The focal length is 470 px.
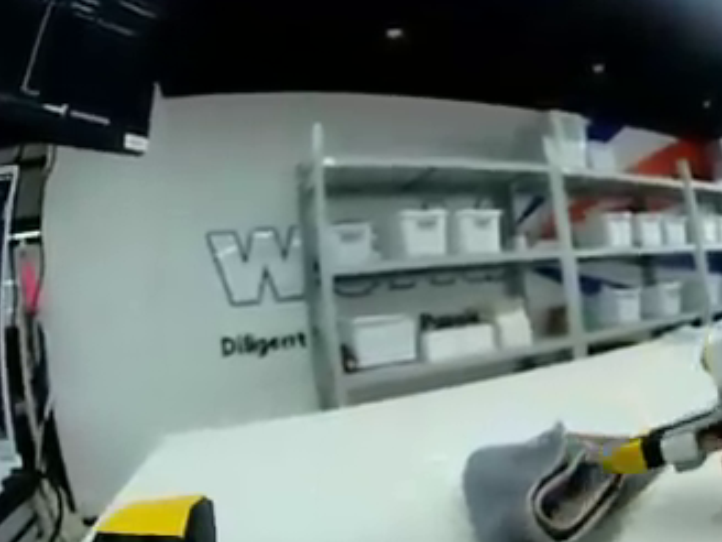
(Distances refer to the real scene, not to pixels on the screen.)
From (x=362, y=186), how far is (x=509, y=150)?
1.415 m

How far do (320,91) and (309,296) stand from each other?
58.20 inches

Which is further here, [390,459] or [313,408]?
[313,408]

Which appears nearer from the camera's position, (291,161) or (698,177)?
(291,161)

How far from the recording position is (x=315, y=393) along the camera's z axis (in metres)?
2.888

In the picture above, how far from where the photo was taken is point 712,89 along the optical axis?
3.261 metres

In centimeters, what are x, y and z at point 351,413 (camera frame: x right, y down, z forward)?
(-3.1, 32.8, 105.4)

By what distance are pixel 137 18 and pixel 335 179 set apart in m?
2.308

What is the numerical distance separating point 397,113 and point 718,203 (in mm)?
3750

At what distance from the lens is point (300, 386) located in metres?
2.866

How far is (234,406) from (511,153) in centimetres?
281.3

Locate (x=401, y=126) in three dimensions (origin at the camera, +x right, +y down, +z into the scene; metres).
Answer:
(0.271, -1.071, 3.347)

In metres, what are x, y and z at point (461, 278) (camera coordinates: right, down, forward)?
(0.702, 0.053, 3.223)

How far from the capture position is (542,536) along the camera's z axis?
287 mm

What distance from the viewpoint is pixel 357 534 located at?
0.415m

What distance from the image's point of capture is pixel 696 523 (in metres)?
0.273

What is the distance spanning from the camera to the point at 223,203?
9.534 feet

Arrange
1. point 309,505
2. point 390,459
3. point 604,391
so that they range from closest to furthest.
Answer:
point 309,505 < point 390,459 < point 604,391

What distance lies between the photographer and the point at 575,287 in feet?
8.703

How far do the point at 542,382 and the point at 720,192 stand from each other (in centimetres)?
416.6

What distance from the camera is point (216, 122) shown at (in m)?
2.970

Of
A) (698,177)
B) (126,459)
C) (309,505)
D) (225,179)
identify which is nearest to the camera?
(309,505)

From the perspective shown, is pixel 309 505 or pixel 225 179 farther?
pixel 225 179
